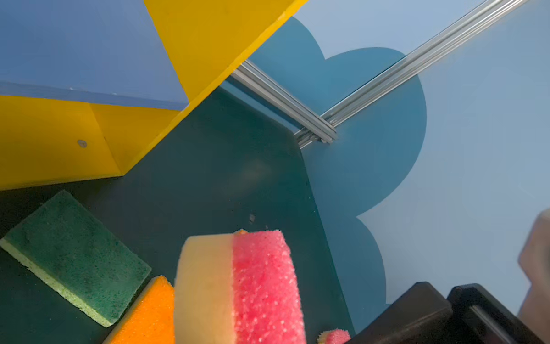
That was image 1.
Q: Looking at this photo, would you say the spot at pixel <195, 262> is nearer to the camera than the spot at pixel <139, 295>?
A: Yep.
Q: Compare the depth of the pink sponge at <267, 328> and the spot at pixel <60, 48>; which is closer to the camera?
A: pink sponge at <267, 328>
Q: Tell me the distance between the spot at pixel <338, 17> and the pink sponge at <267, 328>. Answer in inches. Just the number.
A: 25.8
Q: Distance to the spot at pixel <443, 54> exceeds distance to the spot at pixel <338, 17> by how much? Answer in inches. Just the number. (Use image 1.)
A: 5.2
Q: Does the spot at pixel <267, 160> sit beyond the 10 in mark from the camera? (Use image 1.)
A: Yep.
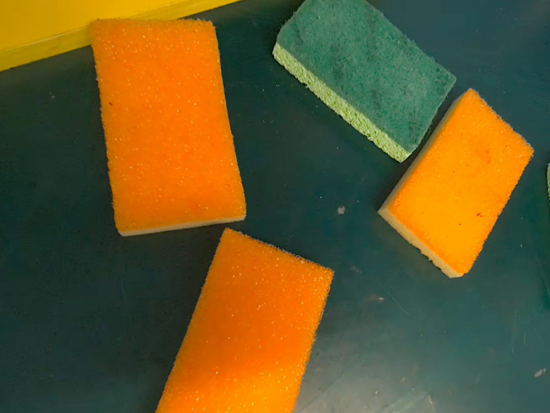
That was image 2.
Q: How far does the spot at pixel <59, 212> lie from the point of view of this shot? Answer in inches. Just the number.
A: 8.1
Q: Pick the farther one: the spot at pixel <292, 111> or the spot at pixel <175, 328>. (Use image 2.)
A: spot at pixel <292, 111>
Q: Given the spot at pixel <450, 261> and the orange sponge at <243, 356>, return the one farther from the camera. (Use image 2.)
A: spot at pixel <450, 261>
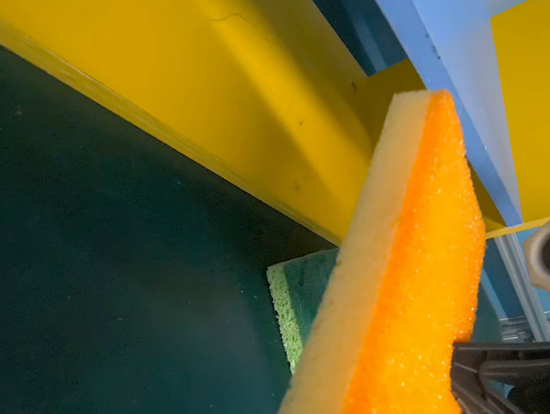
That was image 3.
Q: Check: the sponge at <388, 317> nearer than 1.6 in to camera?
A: Nope.
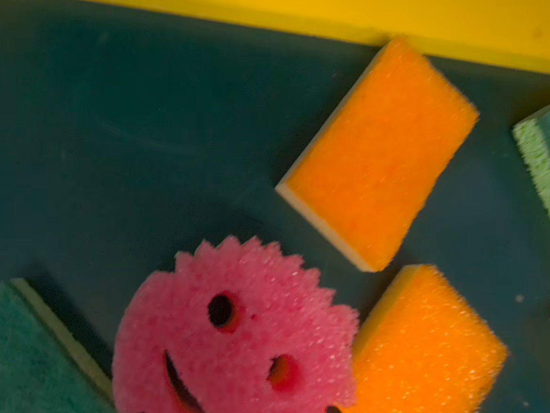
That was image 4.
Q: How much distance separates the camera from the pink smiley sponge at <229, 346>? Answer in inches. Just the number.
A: 4.7
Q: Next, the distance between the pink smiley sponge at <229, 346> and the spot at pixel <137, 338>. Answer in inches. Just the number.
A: 1.4
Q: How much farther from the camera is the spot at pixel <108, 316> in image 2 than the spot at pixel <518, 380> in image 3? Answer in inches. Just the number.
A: 2.6
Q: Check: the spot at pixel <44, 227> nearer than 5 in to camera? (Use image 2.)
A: Nope.
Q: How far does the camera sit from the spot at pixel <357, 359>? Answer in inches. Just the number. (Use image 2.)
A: 8.0
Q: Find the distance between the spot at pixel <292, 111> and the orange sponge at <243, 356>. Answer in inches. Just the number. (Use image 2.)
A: 6.1
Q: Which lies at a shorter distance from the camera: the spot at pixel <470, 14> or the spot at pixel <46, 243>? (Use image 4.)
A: spot at pixel <46, 243>
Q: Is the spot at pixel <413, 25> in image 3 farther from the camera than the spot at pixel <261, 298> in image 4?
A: Yep.
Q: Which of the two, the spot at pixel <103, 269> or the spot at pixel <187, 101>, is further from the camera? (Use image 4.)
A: spot at pixel <187, 101>
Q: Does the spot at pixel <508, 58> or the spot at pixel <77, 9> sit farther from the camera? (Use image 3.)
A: spot at pixel <508, 58>
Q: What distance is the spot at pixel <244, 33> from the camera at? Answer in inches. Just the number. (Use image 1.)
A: 10.9
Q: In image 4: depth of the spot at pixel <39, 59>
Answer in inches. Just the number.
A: 6.2
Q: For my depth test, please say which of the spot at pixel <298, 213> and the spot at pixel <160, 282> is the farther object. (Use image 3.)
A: spot at pixel <298, 213>
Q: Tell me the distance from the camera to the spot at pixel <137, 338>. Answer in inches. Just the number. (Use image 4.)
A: 4.3
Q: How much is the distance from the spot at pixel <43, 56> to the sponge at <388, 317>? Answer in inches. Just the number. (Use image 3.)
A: 7.0
